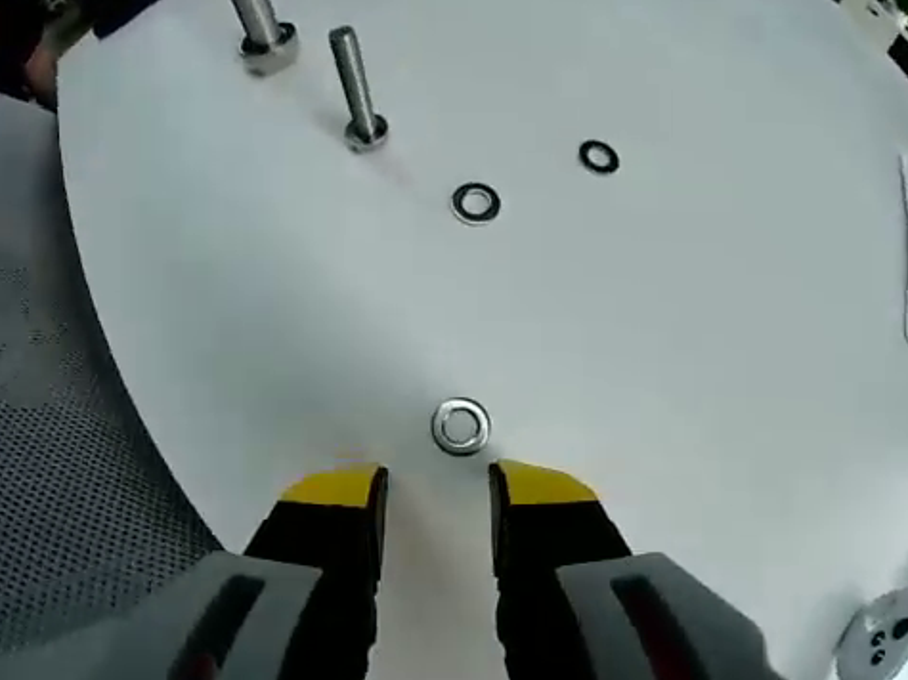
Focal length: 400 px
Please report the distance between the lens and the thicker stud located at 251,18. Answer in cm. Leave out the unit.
16.9
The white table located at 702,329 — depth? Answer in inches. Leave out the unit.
5.3
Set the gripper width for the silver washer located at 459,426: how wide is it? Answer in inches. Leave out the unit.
0.8
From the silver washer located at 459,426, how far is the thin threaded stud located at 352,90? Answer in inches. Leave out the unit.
5.1
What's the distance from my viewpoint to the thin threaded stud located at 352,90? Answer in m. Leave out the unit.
0.141
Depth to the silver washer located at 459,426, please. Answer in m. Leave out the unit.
0.129
